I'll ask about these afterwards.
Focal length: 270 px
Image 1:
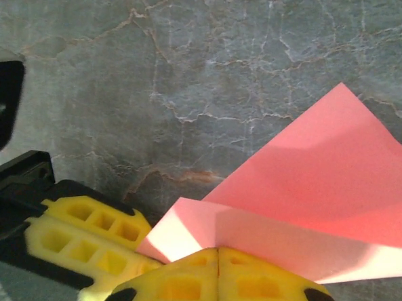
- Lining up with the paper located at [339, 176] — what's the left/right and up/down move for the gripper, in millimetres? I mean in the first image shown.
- Right: 44 millimetres; up: 24 millimetres.
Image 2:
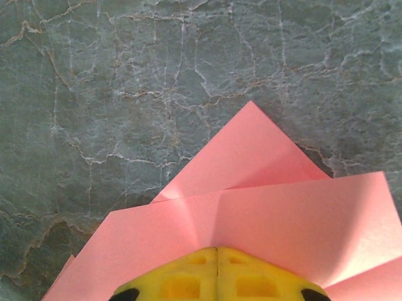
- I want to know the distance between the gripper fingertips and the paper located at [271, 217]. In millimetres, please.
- About 29 millimetres.
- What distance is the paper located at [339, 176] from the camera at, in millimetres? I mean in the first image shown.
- About 99 millimetres.
